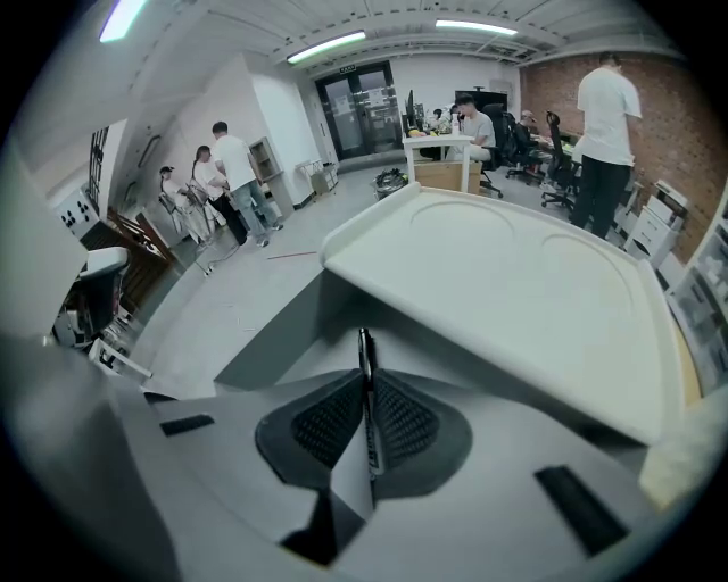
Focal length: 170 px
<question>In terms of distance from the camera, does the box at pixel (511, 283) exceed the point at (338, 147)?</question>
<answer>Nope</answer>
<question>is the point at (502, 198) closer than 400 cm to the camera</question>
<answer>Yep</answer>
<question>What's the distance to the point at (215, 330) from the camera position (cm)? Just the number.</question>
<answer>119.9</answer>
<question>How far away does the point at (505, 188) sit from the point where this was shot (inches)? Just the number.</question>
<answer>74.4</answer>
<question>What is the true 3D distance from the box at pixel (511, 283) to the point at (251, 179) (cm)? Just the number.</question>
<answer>232.2</answer>
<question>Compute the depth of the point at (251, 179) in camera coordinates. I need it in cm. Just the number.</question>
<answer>151.1</answer>
